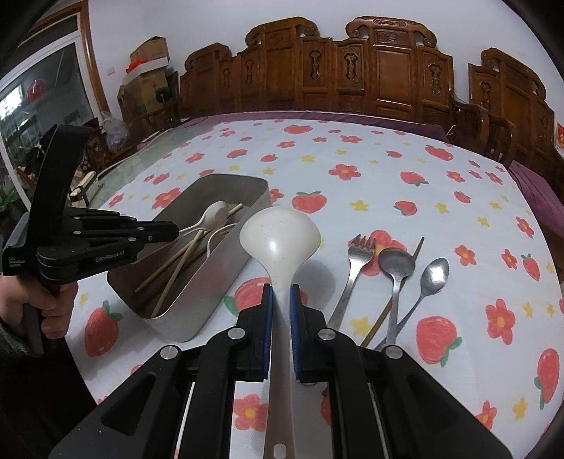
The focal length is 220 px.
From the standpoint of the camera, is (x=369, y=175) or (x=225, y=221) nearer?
(x=225, y=221)

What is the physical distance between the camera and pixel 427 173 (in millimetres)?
329

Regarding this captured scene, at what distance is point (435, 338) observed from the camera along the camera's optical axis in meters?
0.146

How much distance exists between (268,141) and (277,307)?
487mm

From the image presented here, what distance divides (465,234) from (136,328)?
0.435m

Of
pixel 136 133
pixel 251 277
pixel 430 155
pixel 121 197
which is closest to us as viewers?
pixel 251 277

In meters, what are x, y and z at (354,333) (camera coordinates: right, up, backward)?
(0.065, -0.083, -0.169)

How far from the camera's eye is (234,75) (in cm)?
124.1

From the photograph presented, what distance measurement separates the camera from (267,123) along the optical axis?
2.097 ft

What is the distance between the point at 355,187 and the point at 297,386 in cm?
28.3

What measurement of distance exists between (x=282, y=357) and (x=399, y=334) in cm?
12.6

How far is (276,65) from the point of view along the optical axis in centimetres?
108.2

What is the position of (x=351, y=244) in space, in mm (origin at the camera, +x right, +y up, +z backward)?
(80, -7, -239)

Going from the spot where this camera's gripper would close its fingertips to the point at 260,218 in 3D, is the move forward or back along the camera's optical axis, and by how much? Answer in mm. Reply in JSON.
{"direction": "forward", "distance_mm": 20}

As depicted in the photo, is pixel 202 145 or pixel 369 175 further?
pixel 202 145

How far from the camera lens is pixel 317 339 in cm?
7.7

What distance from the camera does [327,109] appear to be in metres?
1.099

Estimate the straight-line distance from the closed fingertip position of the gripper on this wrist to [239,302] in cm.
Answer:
9.4

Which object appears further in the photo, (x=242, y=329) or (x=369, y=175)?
(x=369, y=175)

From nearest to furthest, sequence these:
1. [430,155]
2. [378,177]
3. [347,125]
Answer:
[378,177] → [430,155] → [347,125]

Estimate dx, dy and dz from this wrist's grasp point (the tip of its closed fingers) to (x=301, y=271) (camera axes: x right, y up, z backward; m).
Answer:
(0.021, 0.002, -0.096)

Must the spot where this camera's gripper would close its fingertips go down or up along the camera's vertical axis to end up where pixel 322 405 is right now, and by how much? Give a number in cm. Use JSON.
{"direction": "down", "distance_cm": 9.4}

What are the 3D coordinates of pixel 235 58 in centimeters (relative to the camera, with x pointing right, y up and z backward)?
(-32.7, 130.7, -115.8)

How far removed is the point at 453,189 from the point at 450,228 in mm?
120

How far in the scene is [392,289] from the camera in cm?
19.2

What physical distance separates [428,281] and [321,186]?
0.214 meters

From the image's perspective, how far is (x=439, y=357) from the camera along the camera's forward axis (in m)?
0.132
